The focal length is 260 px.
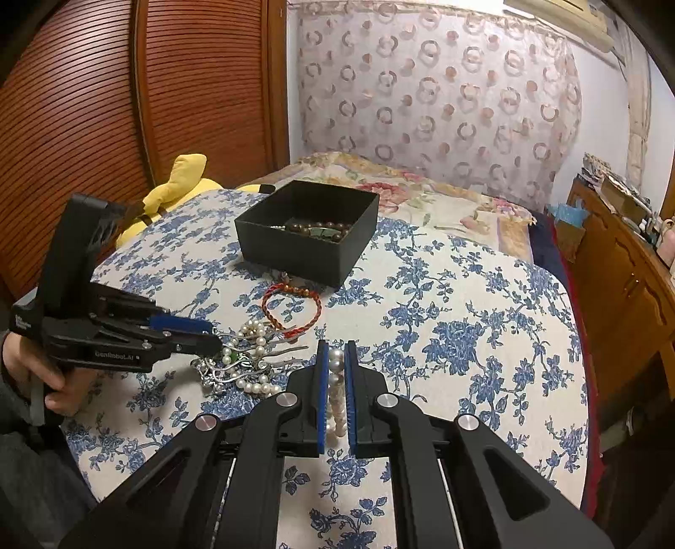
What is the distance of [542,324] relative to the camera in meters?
0.223

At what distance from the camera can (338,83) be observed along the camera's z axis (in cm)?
165.4

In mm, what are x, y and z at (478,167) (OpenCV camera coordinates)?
(1096, -909, 1640)

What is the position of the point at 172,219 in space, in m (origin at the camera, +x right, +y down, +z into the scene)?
(-0.301, -0.121, 0.400)

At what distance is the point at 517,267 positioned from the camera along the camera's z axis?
0.964ft

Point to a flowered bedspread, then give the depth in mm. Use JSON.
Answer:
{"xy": [422, 190], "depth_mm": 1168}

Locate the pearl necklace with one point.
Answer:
[336, 380]

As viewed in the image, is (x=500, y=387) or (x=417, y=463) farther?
(x=500, y=387)

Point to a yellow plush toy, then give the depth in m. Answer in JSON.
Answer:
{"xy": [177, 186], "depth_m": 0.603}

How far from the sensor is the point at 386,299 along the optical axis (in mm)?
256

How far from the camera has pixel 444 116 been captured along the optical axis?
1518mm

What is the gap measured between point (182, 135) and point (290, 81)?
1.534 meters

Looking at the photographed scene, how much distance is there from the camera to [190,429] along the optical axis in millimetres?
60

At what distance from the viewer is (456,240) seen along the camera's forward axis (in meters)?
0.334

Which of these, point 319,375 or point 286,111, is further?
point 286,111

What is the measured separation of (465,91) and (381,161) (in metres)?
0.937

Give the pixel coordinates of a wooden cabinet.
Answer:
(624, 270)

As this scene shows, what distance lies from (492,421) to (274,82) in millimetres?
1580

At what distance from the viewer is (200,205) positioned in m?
0.435

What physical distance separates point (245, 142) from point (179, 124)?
0.411m

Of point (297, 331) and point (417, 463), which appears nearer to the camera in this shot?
point (417, 463)
